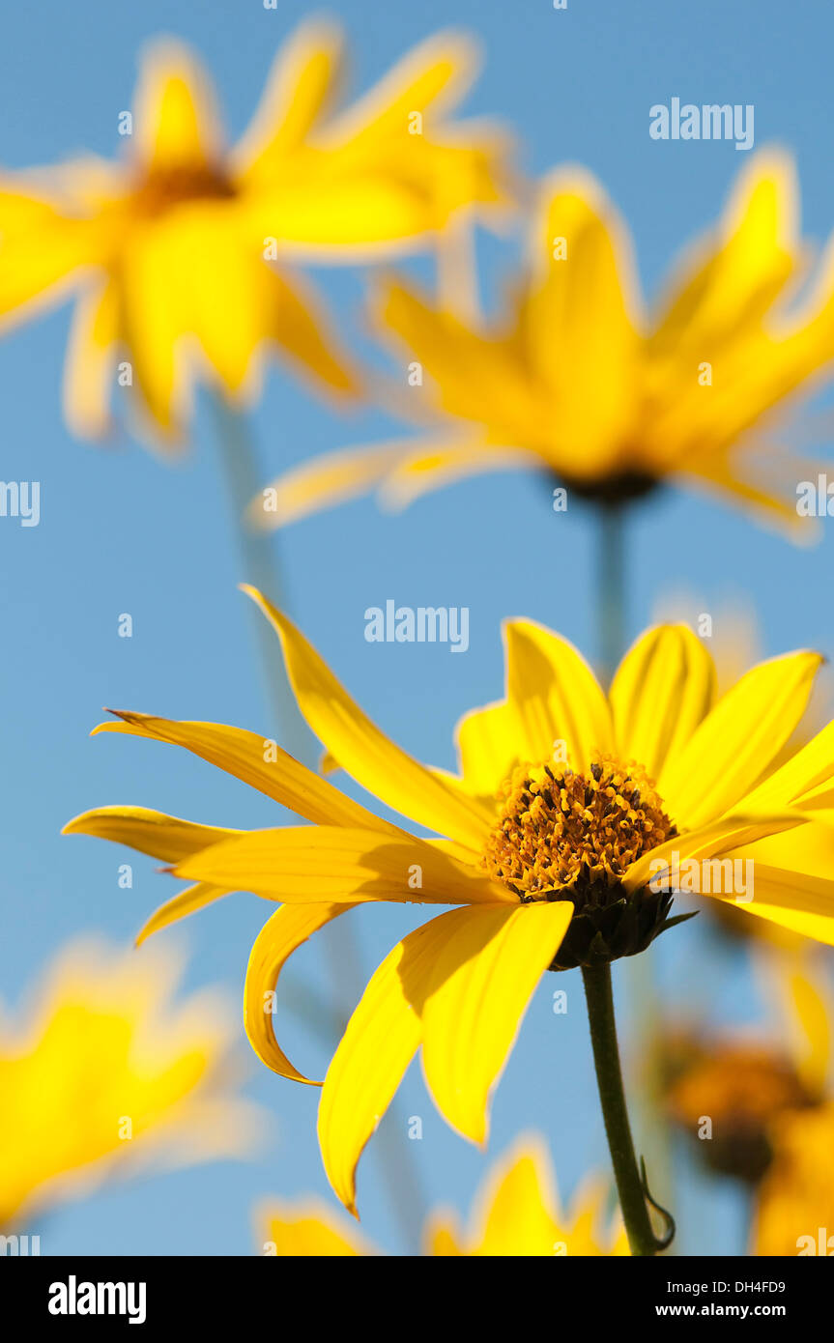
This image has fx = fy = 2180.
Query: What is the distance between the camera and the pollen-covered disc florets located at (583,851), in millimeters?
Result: Roughly 217 millimeters.
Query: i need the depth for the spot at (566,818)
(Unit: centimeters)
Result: The depth is 22.2 centimeters.
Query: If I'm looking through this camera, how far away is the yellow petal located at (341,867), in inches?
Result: Close to 7.5 inches.
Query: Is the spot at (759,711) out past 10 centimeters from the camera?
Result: yep
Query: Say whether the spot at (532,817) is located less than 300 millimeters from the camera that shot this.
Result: yep
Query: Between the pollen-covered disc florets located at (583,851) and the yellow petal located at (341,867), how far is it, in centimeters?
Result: It's about 3.5 centimeters.
